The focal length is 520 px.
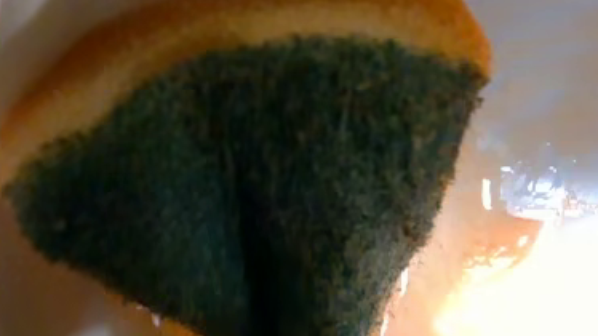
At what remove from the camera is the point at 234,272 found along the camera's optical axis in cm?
7.4

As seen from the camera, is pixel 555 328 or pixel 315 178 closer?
pixel 315 178

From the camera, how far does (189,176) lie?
0.071 meters

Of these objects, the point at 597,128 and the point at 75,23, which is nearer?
the point at 75,23

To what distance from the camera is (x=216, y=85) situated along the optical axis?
0.070 m

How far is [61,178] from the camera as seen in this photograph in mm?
69

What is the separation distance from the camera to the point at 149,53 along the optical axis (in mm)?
68

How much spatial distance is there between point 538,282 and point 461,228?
0.024 metres

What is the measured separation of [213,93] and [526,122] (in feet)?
0.182

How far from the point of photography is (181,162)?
0.070m

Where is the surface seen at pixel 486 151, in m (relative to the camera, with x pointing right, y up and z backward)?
(0.033, 0.003, -0.091)

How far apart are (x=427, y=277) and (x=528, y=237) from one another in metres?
0.021

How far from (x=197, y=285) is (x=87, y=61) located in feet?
0.111

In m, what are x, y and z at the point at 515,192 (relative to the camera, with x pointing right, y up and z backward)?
(0.040, -0.005, -0.095)

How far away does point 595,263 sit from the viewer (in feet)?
0.345

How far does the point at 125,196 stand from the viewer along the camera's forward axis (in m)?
0.070

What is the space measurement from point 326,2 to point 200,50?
0.018 m

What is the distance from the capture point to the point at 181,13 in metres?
0.069

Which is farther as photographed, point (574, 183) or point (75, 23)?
point (574, 183)

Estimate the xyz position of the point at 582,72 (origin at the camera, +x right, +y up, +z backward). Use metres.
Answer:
(0.049, 0.017, -0.089)

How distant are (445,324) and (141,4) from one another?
0.082 meters
